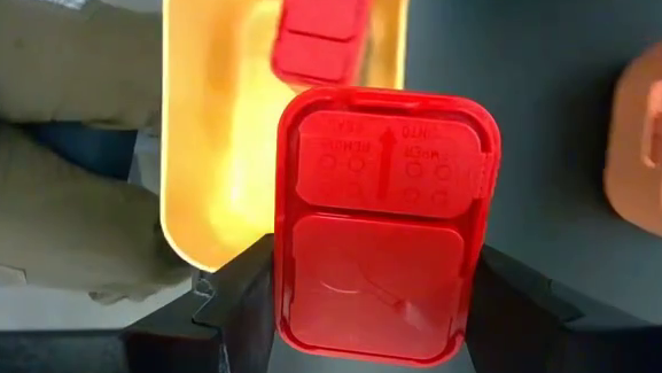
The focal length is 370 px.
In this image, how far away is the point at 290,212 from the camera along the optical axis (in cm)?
8.5

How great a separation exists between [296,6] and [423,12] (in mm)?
118

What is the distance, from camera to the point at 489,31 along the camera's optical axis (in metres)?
0.270

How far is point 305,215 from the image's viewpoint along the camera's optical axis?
0.084 m

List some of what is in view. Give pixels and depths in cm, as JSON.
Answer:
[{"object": "red box", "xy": [375, 219], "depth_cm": 8.2}, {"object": "yellow bin", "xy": [217, 122], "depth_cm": 27.1}]

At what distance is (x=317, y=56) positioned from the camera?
0.203 meters

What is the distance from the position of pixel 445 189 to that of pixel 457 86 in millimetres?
220

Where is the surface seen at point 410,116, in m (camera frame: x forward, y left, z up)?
(0.079, -0.017, 0.015)

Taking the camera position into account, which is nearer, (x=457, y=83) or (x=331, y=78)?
(x=331, y=78)

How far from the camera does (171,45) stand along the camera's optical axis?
0.721ft

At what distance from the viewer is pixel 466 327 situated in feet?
0.293

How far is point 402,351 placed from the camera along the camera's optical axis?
89 mm

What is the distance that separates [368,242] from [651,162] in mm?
230

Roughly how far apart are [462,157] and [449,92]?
21.6 centimetres

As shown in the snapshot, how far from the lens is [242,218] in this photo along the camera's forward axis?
288mm

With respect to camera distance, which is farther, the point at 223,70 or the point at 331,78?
the point at 223,70

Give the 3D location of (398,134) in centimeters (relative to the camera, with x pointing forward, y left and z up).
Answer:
(7.9, -1.4, 1.1)
